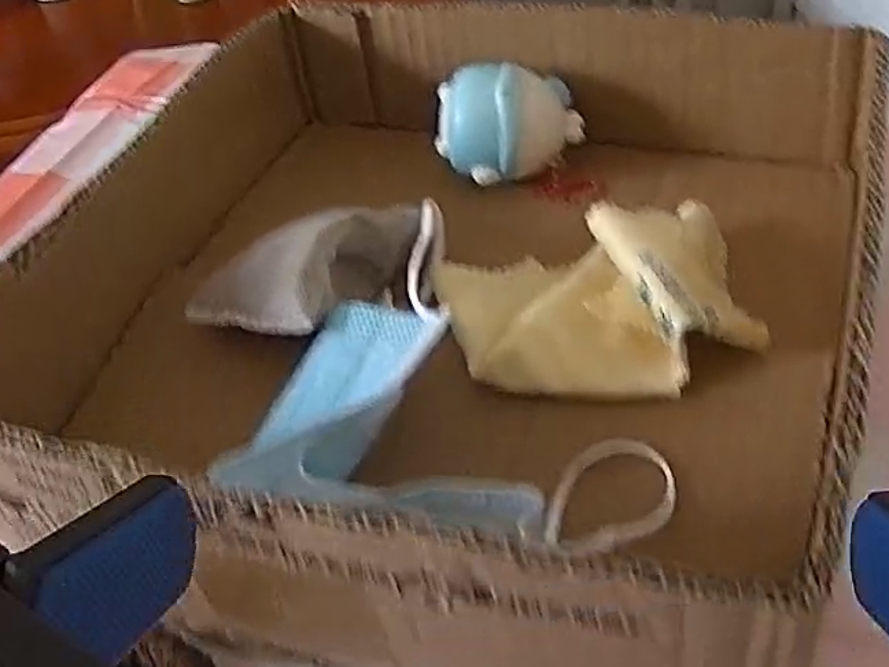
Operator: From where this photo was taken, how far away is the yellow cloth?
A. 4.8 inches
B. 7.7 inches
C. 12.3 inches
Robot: C.
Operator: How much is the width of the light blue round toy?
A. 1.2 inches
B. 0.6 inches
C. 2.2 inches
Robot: C.
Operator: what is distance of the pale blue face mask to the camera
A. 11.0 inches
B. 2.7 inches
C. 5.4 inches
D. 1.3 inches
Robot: A.
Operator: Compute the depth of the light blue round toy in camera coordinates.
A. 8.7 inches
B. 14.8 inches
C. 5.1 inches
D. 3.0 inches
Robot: B.
